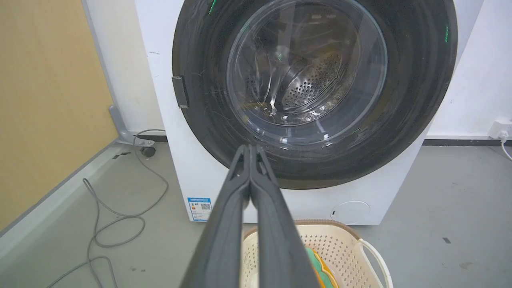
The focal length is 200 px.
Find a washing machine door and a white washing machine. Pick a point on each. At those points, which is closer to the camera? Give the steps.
Washing machine door: at (407, 100), depth ~ 34.7 cm
White washing machine: at (179, 166), depth ~ 51.5 cm
Depths: 34.7 < 51.5
Closer: washing machine door
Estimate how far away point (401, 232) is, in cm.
61.4
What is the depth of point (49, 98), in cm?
67.4
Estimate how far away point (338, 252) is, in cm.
49.8
